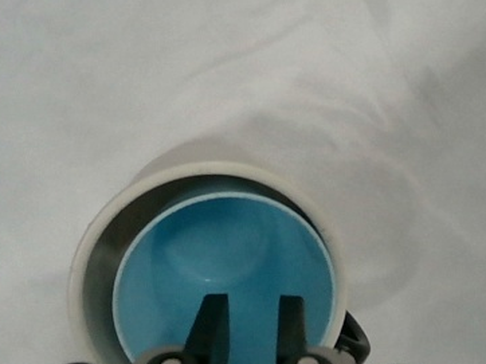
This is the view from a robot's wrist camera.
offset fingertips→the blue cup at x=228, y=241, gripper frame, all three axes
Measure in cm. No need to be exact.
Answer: left 2 / up 2 / forward 7
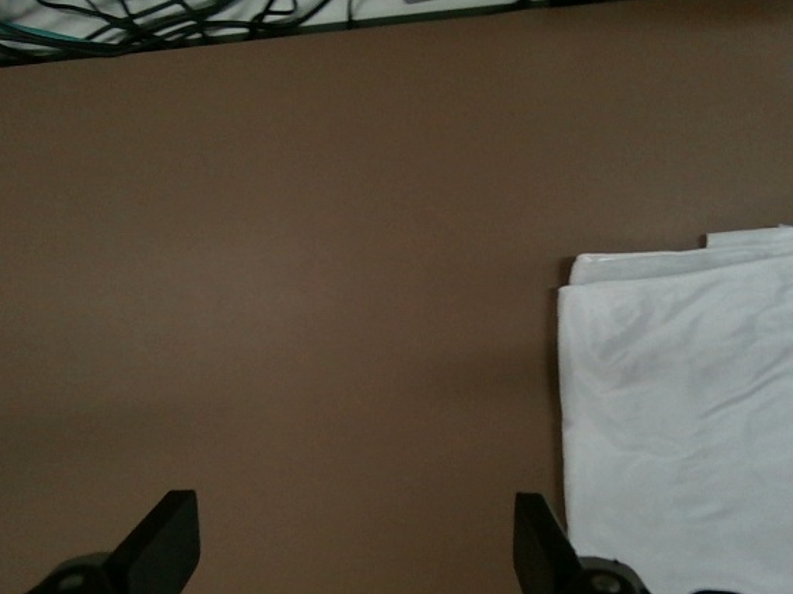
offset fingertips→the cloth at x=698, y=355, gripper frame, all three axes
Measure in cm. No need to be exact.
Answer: right 27 / up 1 / forward 30
